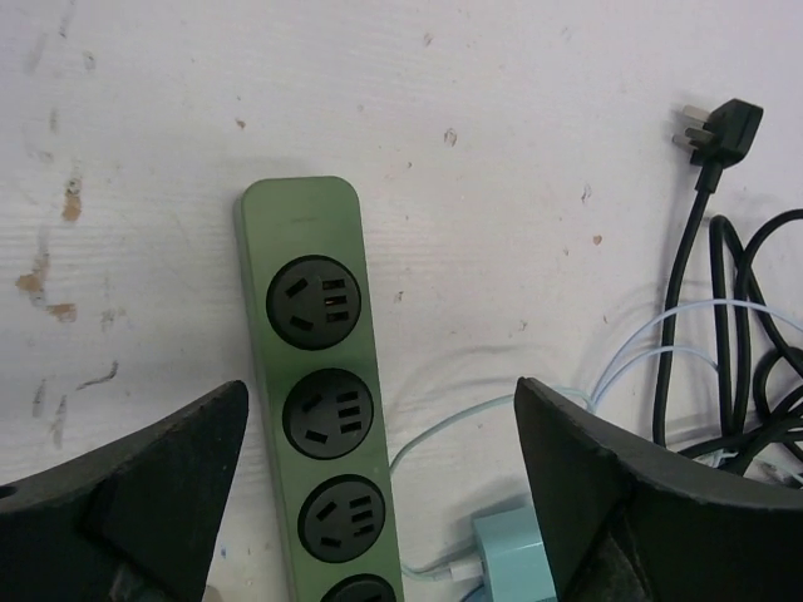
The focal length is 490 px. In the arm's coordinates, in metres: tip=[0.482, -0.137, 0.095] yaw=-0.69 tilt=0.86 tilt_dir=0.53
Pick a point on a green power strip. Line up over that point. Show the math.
Green power strip: pixel (315, 376)
Spot straight below the gripper: (340, 360)
Error right in the image: about -0.010 m
Error up in the image: about -0.005 m
Image right, in the arm's axes = (cos(yaw), sin(yaw)) = (cos(-0.69), sin(-0.69)) = (0.771, -0.637)
Image up, in the arm's axes = (-sin(yaw), cos(yaw)) = (0.637, 0.771)
Move = error right * image right + error up * image up = -0.010 * (0.771, -0.637) + (-0.005) * (0.637, 0.771) = (-0.011, 0.003) m
Goal = tip + move = (0.482, -0.137) + (-0.011, 0.003) = (0.471, -0.134) m
Distance to move = sqrt((-0.011)^2 + 0.003^2) = 0.011 m
Lined up before the move (within 0.02 m)? 0.011 < 0.02, so yes
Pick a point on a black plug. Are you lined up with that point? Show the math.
Black plug: pixel (720, 126)
Spot straight below the gripper: (340, 360)
Error right in the image: about 0.230 m
Error up in the image: about 0.125 m
Image right, in the arm's axes = (cos(yaw), sin(yaw)) = (cos(-0.69), sin(-0.69)) = (0.771, -0.637)
Image up, in the arm's axes = (-sin(yaw), cos(yaw)) = (0.637, 0.771)
Move = error right * image right + error up * image up = 0.230 * (0.771, -0.637) + 0.125 * (0.637, 0.771) = (0.257, -0.050) m
Goal = tip + move = (0.482, -0.137) + (0.257, -0.050) = (0.739, -0.187) m
Distance to move = sqrt(0.257^2 + (-0.050)^2) = 0.262 m
Lined up (within 0.02 m)? 0.262 >= 0.02, so no
